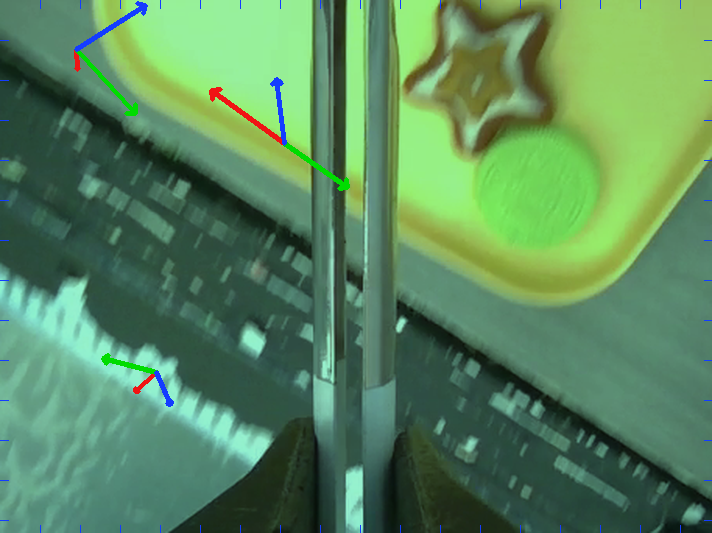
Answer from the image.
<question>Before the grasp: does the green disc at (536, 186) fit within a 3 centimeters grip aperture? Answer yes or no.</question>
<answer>No.</answer>
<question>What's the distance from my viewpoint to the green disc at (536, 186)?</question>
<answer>About 23.5 centimeters.</answer>
